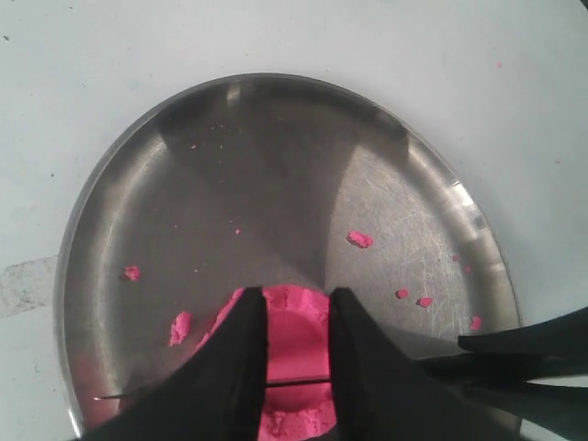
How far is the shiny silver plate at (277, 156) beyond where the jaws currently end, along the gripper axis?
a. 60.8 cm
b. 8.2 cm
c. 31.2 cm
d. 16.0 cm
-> d. 16.0 cm
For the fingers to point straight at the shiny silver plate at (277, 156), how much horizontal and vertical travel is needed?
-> Left by 1.1 cm, then up by 0.2 cm
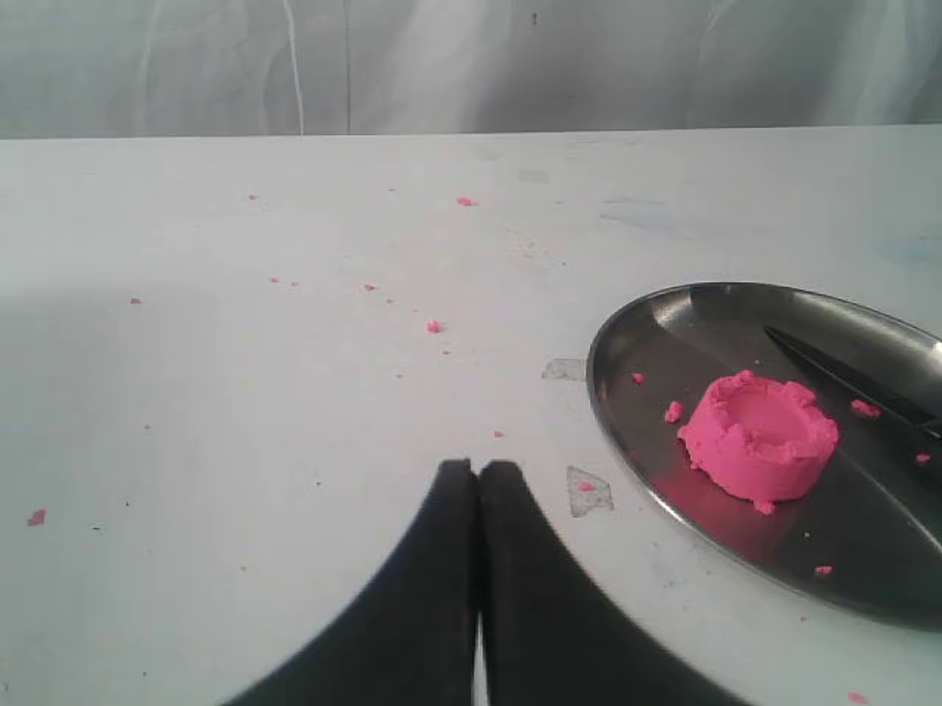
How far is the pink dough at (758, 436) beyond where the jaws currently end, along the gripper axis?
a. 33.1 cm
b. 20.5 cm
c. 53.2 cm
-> b. 20.5 cm
